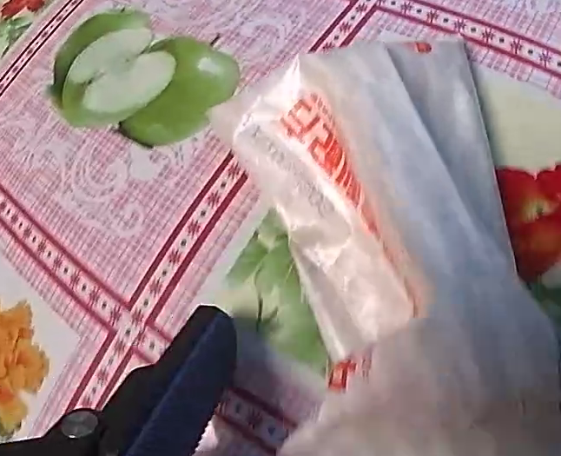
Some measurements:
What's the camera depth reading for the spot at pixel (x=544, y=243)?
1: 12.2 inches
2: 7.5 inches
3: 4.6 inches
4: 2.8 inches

3

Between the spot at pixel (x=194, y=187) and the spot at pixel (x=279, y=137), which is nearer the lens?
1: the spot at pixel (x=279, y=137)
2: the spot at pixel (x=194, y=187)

1

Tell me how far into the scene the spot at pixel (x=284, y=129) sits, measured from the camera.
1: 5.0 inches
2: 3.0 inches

1

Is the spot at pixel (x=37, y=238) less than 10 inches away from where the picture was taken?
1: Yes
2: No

1

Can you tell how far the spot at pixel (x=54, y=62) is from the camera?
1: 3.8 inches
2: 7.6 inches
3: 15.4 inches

2

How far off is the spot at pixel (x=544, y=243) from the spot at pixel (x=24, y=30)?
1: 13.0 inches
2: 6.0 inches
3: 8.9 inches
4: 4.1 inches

3

